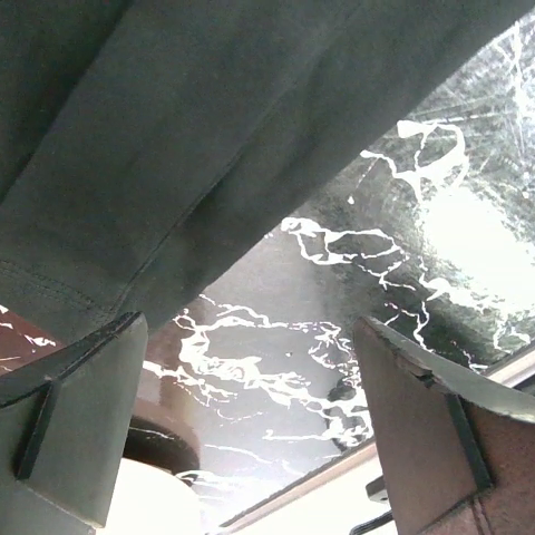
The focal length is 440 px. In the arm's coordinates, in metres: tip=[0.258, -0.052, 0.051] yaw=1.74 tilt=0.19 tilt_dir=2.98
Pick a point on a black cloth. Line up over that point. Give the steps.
Black cloth: pixel (101, 151)
Going straight down, the gripper lands at: (244, 251)
Gap right in the picture ≈ -0.046 m
Gap up in the picture ≈ 0.050 m
Picture right, in the arm's axes = (cos(yaw), sin(yaw)) = (cos(1.74), sin(1.74)) = (-0.168, 0.986)
Picture up, in the arm's axes = (-sin(yaw), cos(yaw)) = (-0.986, -0.168)
Move = gap right × picture right + gap up × picture up = -0.046 × (-0.168, 0.986) + 0.050 × (-0.986, -0.168) = (-0.042, -0.054) m
Goal = tip + move = (0.258, -0.052) + (-0.042, -0.054) = (0.216, -0.106) m
Distance to move = √((-0.042)² + (-0.054)²) = 0.068 m
Lined up before moving (within 0.02 m)? 0.068 ≥ 0.02, so no
